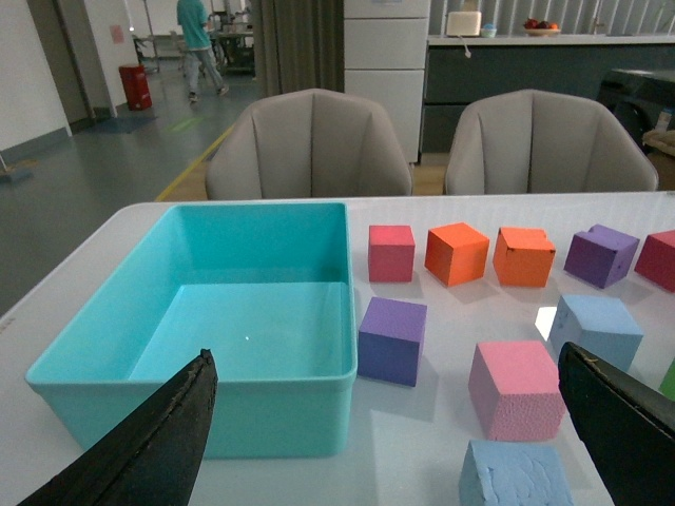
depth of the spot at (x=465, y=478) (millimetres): 301
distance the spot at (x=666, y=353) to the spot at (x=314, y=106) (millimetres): 855
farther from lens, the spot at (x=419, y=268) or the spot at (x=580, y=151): spot at (x=580, y=151)
